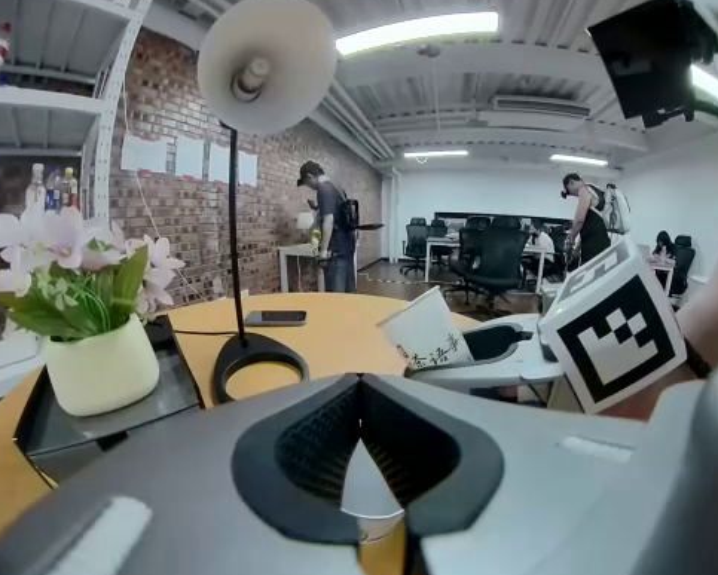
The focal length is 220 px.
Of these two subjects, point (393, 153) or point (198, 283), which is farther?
point (393, 153)

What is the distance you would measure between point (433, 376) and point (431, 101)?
3.825m

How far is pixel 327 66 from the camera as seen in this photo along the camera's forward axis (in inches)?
6.75

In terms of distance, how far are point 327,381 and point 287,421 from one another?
32 millimetres

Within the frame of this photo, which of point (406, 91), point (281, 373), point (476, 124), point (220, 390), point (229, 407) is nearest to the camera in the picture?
point (229, 407)

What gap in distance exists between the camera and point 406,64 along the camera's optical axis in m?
1.616

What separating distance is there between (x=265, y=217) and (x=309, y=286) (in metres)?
1.124

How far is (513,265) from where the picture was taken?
6.913 feet

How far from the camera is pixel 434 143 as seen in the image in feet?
13.056

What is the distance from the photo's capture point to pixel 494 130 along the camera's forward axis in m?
2.707

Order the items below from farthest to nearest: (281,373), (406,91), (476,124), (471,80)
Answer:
(476,124) → (406,91) → (471,80) → (281,373)

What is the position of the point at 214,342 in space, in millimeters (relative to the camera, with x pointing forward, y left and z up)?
(413, 295, -119)

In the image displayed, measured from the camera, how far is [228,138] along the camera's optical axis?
139.4 cm

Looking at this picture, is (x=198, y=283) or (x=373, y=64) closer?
(x=198, y=283)

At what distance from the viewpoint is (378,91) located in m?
2.401

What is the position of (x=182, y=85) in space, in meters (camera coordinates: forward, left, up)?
(0.905, 1.206, 1.336)

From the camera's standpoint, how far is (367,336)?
18.83 inches

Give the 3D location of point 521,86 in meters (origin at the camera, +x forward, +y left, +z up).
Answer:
(1.863, -2.151, 2.547)

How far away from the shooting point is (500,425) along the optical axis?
0.199ft

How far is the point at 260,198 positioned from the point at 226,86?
6.332 feet

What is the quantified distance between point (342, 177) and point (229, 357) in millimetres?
3530

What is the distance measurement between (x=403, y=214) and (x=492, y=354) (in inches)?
197.48

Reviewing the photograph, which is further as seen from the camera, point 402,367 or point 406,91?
point 406,91
